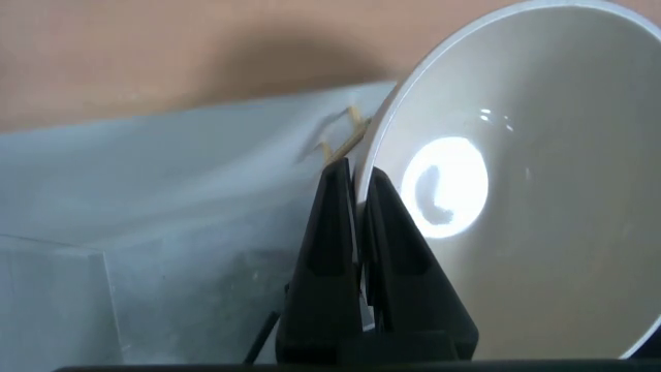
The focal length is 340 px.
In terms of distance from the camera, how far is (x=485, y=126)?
17.3 cm

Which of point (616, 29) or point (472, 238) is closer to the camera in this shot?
point (616, 29)

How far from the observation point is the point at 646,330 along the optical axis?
14.5 cm

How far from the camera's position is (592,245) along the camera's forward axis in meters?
0.171

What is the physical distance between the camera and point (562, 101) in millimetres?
162

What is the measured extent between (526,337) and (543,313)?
16 millimetres

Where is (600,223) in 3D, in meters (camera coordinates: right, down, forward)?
(0.138, 0.017, 0.171)

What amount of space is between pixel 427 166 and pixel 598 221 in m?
0.092

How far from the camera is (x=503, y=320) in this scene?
169 millimetres

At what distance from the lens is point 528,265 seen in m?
0.180

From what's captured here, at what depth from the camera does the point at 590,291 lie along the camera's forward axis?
16.5 centimetres

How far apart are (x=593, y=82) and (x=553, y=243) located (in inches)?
3.25

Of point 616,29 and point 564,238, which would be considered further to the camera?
point 564,238

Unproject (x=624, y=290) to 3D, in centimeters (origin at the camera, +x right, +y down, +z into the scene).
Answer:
(13.8, 4.7, 15.7)

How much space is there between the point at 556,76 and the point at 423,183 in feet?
0.250

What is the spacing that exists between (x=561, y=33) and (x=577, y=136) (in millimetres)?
62

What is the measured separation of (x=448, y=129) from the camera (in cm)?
16.9

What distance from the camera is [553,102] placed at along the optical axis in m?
0.163

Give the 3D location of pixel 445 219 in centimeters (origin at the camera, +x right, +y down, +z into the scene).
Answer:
(6.3, 1.6, 18.4)

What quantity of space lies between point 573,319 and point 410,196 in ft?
0.320
